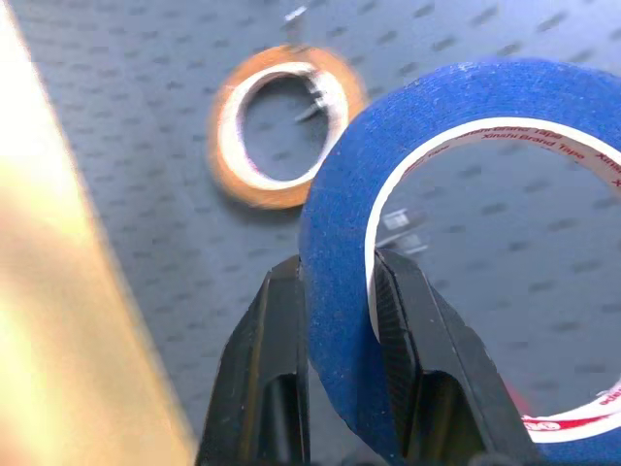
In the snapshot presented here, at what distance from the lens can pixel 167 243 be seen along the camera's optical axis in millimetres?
281

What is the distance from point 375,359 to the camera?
0.089 m

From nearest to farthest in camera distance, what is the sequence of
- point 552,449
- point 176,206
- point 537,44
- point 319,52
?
point 552,449
point 537,44
point 319,52
point 176,206

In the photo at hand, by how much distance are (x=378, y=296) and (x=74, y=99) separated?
0.323m

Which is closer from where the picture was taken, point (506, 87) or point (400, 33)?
point (506, 87)

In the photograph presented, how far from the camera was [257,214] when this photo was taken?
25.5 cm

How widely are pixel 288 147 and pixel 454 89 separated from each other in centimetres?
15.4

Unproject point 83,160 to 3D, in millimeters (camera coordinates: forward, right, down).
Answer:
(305, -178, -59)

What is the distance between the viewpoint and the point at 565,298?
0.202m

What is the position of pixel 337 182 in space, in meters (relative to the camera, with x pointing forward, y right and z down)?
(0.099, 0.008, -0.014)

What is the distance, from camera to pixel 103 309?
0.299 m

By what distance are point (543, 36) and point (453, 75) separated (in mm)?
145

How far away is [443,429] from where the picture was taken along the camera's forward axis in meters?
0.061

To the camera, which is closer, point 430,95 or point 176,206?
point 430,95

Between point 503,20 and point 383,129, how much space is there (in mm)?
162

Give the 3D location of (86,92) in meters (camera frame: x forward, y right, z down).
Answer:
(0.302, -0.174, -0.113)

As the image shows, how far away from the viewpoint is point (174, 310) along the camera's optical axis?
28.2 cm

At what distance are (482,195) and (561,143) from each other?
11.6 centimetres

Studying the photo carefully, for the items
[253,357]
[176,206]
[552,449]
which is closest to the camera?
[253,357]

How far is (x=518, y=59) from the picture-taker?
97 mm

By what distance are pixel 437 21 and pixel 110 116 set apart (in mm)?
242

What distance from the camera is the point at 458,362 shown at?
62 millimetres

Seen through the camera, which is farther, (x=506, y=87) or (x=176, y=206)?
(x=176, y=206)
